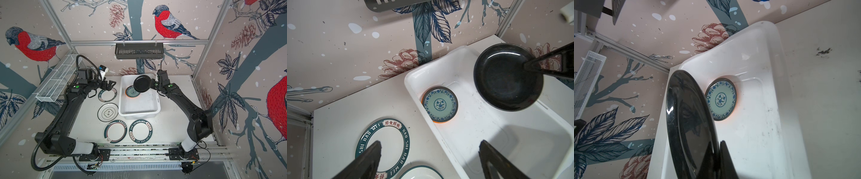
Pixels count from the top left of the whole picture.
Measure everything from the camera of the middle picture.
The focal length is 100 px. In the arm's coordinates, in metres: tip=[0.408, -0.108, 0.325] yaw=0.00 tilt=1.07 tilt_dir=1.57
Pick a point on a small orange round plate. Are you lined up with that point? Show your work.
Small orange round plate: pixel (442, 120)
Spot straight below the gripper: (428, 157)
Gap right in the image ≈ 0.055 m
Gap up in the image ≈ 0.113 m
Image right, in the arm's axes = (cos(yaw), sin(yaw)) = (cos(0.00), sin(0.00)) = (1.000, 0.000)
Image up, in the arm's axes = (-sin(yaw), cos(yaw)) = (0.000, 1.000)
Move = gap right * image right + gap up * image up = 0.055 * (1.000, 0.000) + 0.113 * (0.000, 1.000) = (0.055, 0.113) m
Goal = tip + move = (0.408, -0.108) + (0.055, 0.113) = (0.463, 0.005) m
Length of the move = sqrt(0.055^2 + 0.113^2) = 0.126 m
Lined up (within 0.02 m)? 0.126 >= 0.02, so no
